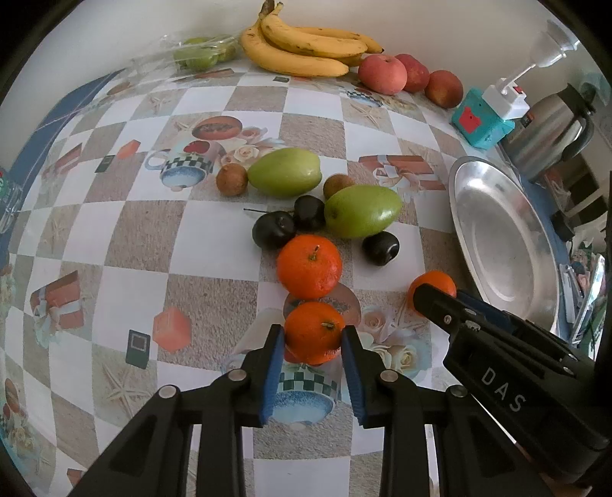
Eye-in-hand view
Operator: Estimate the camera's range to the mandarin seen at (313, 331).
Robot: 12.1 cm
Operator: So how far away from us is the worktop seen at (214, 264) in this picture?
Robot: 15.3 cm
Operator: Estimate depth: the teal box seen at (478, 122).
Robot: 24.1 cm
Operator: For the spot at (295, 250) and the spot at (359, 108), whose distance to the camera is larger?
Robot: the spot at (359, 108)
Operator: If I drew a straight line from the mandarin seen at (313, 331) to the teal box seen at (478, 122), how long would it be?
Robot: 38.8 cm
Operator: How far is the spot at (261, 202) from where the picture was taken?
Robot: 17.5 cm
